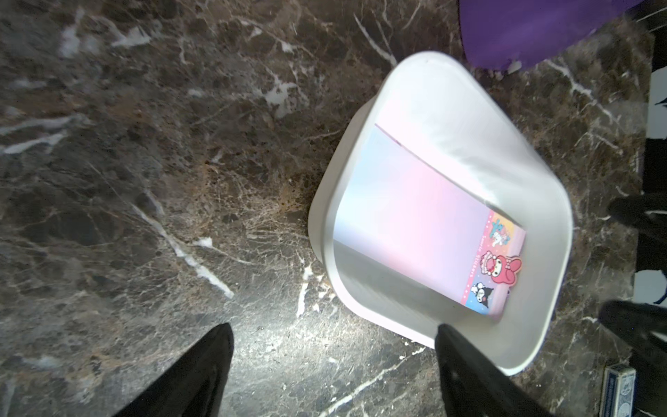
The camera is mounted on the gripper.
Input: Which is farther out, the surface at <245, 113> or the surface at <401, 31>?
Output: The surface at <401, 31> is deeper.
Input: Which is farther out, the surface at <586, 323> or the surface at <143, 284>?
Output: The surface at <586, 323> is deeper.
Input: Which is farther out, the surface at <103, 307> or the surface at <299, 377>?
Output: The surface at <299, 377> is deeper.
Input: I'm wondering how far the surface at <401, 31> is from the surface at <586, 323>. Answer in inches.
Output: Roughly 20.5 inches in a straight line.
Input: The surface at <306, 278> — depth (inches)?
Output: Approximately 7.5 inches.
